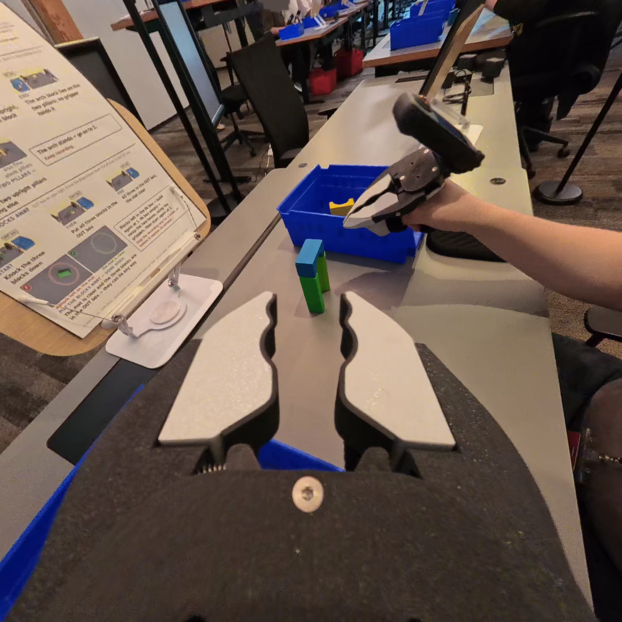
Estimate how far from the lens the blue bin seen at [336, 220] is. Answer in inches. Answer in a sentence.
I'd say 20.2 inches.
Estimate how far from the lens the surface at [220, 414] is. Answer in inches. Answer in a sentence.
I'd say 2.7 inches.
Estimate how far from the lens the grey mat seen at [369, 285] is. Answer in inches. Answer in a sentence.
I'd say 20.2 inches.
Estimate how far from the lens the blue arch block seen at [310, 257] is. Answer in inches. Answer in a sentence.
I'd say 16.1 inches.
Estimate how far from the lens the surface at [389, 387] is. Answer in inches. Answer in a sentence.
I'd say 3.0 inches.
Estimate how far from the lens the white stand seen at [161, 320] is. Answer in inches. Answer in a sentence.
I'd say 20.9 inches.
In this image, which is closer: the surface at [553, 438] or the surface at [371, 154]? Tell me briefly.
Should be the surface at [553, 438].
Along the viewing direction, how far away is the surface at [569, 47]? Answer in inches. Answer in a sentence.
It's roughly 53.1 inches from the lens.
